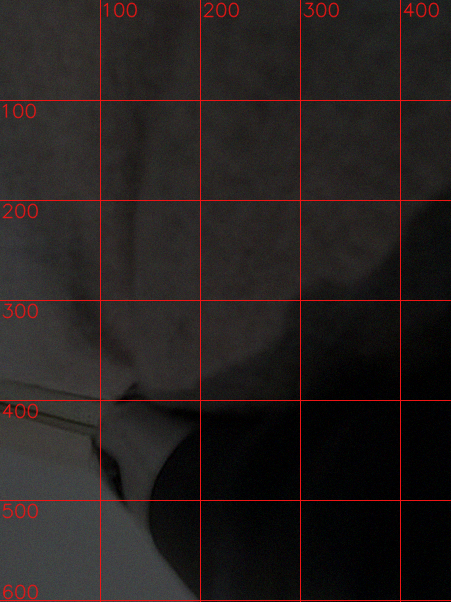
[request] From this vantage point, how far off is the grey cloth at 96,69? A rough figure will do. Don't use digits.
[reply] seven centimetres
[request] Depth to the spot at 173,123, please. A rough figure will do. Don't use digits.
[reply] seven centimetres
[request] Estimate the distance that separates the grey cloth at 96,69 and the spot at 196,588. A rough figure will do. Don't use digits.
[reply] eight centimetres
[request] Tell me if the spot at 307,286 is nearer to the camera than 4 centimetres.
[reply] no
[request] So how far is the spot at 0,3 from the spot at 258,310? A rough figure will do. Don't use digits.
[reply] five centimetres
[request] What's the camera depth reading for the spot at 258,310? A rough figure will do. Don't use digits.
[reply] seven centimetres
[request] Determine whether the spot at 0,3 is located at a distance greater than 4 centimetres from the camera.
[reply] yes
